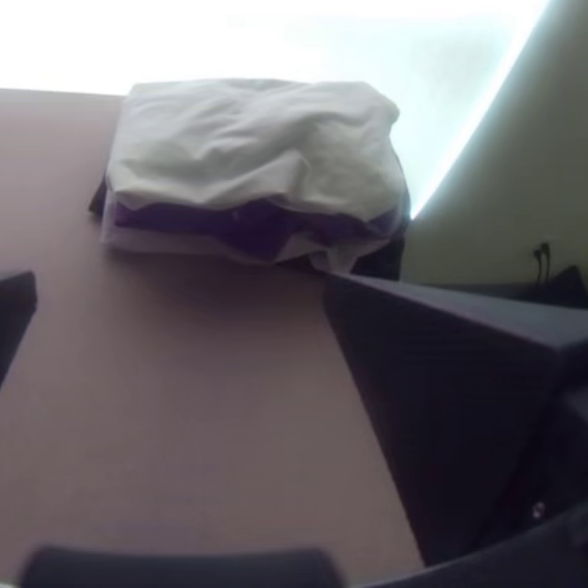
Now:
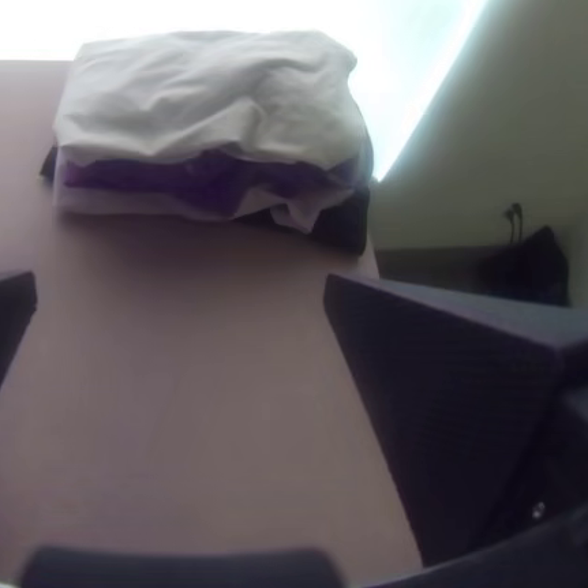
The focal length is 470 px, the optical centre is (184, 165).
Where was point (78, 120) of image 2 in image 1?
[131, 166]
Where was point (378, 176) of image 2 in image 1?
[413, 214]
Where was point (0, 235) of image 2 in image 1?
[48, 267]
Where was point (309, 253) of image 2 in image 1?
hidden
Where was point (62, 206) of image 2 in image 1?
[109, 243]
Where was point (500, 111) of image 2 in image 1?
[533, 153]
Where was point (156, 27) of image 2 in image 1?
[202, 64]
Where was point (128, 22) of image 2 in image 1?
[176, 57]
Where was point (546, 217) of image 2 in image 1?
[573, 256]
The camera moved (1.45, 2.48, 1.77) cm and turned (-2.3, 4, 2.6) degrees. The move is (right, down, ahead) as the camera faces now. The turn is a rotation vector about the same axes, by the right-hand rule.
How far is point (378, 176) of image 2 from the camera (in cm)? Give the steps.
Match in image 1: (413, 214)
Lens distortion: too large to triangulate
Depth by eye ≈ 103.7 cm
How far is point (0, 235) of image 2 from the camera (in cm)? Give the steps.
Match in image 1: (48, 267)
Lens distortion: too large to triangulate
Depth by eye ≈ 44.1 cm
